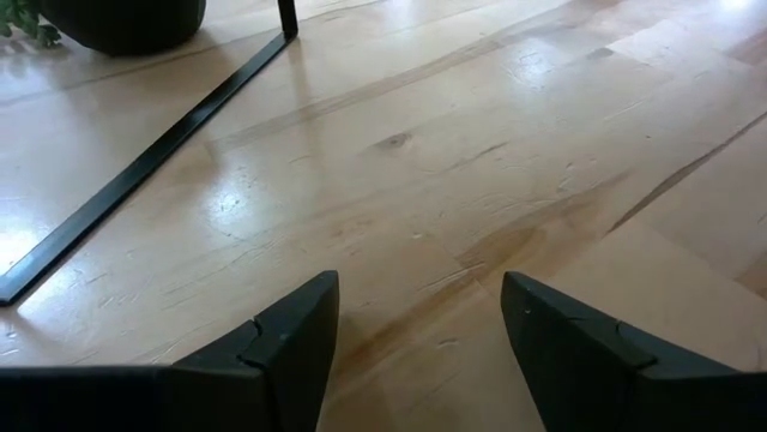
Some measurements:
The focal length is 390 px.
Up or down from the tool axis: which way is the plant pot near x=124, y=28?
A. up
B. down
A. up
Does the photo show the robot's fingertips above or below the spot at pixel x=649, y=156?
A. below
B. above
A. below
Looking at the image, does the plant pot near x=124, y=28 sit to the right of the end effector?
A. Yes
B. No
B. No
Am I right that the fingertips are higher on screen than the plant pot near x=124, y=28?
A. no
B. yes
A. no
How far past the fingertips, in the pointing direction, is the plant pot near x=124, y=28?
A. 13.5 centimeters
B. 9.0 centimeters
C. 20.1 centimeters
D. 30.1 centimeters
A. 13.5 centimeters
